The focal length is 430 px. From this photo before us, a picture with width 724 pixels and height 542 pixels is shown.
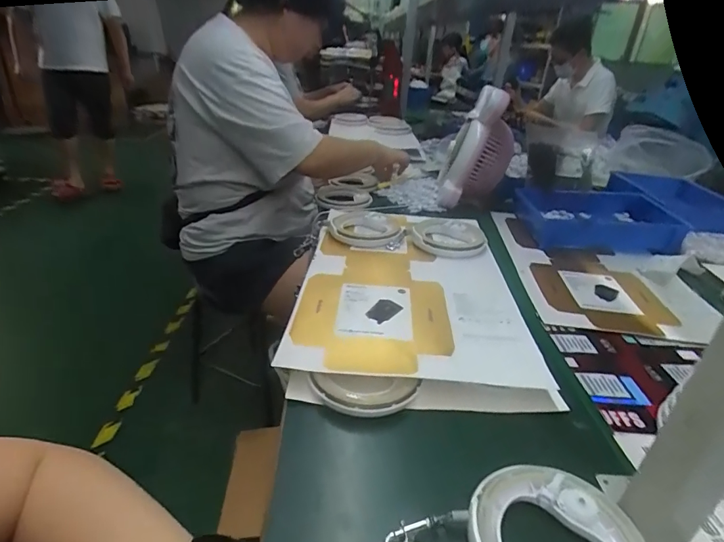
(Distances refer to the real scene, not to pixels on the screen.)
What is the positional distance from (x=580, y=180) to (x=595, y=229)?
0.738ft

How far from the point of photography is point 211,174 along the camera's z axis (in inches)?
39.78

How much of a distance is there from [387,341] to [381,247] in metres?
0.26

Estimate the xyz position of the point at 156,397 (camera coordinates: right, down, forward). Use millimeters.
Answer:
(-714, 442, 1500)

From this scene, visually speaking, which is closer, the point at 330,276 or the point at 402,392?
the point at 402,392

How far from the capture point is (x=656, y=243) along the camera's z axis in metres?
0.85

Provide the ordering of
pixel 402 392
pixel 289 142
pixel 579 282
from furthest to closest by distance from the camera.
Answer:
1. pixel 289 142
2. pixel 579 282
3. pixel 402 392

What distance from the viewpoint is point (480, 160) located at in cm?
99.5

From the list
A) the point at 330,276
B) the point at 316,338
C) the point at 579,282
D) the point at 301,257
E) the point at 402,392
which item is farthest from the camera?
the point at 301,257

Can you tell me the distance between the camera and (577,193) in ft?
3.31

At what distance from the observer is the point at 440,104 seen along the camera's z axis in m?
2.74

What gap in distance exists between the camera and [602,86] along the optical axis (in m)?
1.98

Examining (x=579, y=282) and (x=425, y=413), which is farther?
(x=579, y=282)

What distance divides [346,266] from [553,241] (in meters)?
0.46

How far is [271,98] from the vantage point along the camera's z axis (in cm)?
92.4

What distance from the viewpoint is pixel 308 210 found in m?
1.17

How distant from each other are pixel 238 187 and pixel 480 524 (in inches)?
34.09

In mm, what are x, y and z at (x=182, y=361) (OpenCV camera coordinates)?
(-651, 331, 1568)

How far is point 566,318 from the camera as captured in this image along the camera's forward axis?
0.65 meters

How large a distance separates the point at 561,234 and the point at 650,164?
1.793 feet

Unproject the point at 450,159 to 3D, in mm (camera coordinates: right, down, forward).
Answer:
(204, -257, 996)

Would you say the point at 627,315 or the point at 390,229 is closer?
the point at 627,315

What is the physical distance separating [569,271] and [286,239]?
65.1 centimetres
